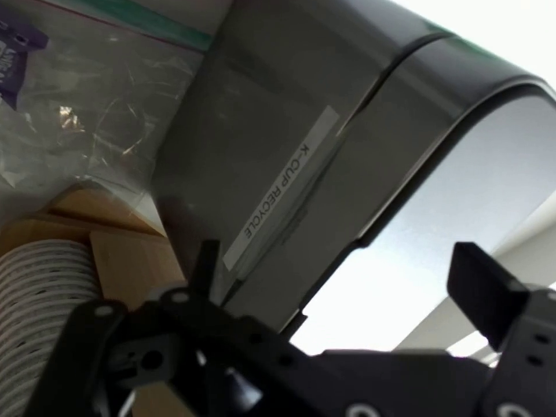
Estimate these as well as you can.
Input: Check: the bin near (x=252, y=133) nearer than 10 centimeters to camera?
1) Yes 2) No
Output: 2
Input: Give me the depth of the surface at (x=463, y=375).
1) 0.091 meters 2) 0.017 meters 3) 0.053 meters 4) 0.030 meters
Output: 1
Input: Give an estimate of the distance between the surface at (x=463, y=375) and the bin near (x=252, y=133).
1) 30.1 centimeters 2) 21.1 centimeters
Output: 2
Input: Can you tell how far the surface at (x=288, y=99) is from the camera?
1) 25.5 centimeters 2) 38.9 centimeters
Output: 1
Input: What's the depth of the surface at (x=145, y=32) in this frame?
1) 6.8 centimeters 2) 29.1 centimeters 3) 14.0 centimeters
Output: 2
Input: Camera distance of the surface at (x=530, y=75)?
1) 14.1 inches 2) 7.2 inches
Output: 2
